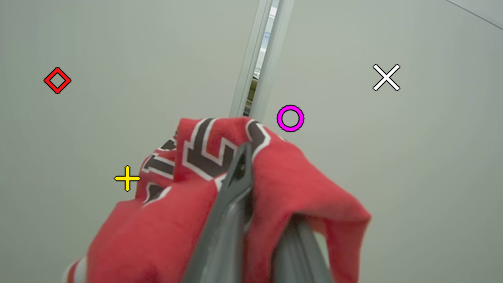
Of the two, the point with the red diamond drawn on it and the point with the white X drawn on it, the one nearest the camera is the point with the red diamond drawn on it.
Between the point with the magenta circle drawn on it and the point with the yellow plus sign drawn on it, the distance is 38.6 centimetres.
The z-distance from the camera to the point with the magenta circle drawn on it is 58.6 centimetres.
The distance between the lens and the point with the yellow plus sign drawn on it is 52.2 centimetres.
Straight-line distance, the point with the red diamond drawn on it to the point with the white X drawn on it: 75.5 centimetres.
